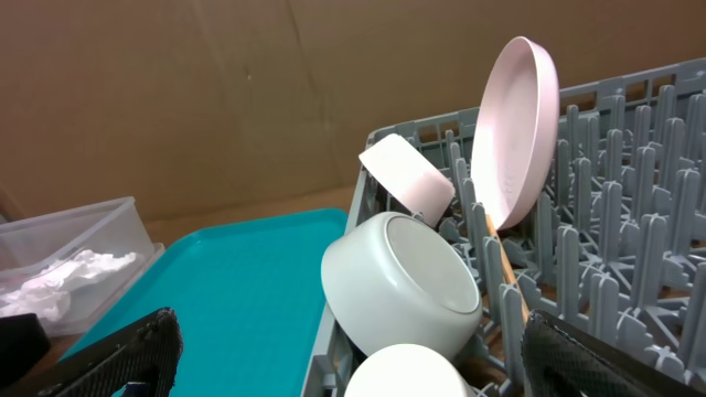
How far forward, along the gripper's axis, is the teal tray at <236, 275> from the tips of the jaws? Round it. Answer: ~32 cm
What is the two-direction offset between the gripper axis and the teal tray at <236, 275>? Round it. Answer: 15 cm left; 22 cm down
